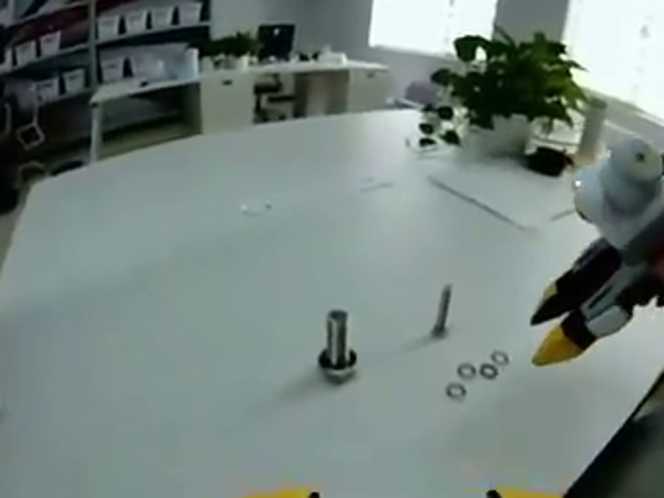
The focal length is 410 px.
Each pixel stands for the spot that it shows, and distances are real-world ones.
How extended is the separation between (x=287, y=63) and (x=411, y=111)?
8.826 feet

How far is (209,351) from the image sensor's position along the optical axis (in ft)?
1.306

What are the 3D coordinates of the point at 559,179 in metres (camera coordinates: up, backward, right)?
(0.191, -0.910, 0.556)

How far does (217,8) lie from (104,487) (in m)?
6.240

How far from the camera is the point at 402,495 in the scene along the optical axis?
263 mm

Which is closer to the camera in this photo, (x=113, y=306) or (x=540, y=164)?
(x=113, y=306)

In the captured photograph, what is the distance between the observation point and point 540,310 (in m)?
0.354

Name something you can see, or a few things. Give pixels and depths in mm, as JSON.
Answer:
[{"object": "potted plant", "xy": [511, 88], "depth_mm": 925}, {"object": "washers", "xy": [466, 370], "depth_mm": 371}]

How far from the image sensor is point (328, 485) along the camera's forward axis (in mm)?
272

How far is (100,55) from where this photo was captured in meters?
4.690

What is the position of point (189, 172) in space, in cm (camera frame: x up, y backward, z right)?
(17.6, -86.9, -31.6)

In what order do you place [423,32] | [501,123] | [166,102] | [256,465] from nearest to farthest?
[256,465] → [501,123] → [423,32] → [166,102]

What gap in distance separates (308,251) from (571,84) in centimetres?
88.9

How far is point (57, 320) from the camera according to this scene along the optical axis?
44.1cm

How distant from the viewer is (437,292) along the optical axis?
0.483 metres

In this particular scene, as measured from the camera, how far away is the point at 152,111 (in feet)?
16.384

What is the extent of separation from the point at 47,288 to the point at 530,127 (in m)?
1.137

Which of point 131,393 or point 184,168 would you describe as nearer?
point 131,393
